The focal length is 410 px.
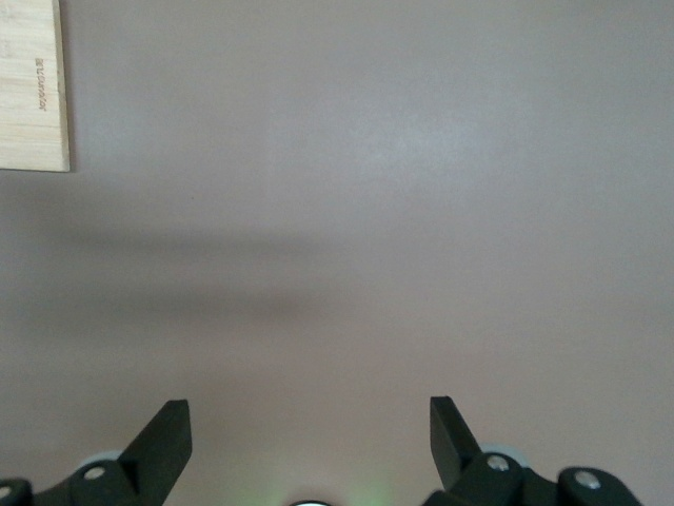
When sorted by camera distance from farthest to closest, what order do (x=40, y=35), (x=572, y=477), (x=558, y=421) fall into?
(x=558, y=421), (x=40, y=35), (x=572, y=477)

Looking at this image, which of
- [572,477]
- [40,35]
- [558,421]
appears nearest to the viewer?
[572,477]

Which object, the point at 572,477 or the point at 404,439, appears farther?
the point at 404,439

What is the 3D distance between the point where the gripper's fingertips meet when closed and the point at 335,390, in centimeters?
52.1

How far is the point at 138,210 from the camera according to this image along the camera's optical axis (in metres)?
0.61

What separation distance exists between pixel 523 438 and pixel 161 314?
2.048 feet

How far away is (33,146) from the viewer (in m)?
0.59

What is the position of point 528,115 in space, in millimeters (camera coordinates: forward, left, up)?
(586, -273, 202)

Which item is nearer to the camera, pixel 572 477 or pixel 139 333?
pixel 572 477

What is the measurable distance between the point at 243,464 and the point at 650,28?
2.955 feet

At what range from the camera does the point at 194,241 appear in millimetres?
623

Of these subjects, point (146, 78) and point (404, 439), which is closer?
point (146, 78)

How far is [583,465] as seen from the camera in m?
0.68

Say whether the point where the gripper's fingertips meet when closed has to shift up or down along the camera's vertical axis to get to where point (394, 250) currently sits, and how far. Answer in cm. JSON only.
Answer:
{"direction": "up", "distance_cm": 6.6}

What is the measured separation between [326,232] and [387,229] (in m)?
0.09

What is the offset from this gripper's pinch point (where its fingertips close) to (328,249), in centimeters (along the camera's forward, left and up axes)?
(45.9, 0.7, 6.8)

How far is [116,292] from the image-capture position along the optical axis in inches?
25.07

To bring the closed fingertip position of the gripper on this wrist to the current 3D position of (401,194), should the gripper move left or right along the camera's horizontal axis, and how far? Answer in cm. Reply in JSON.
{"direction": "right", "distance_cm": 10.3}

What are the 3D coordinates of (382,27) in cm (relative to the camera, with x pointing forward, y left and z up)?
(56.8, -6.1, 31.8)

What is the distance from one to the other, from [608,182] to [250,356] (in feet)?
2.00

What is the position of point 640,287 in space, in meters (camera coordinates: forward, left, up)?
(0.626, -0.468, -0.050)

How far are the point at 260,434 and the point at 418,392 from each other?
0.27 meters

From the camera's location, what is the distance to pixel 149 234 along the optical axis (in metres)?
0.62

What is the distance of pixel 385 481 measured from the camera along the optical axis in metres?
0.69

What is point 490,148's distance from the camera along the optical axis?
595 mm

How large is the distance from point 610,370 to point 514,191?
334mm

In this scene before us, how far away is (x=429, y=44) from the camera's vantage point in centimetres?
57.1
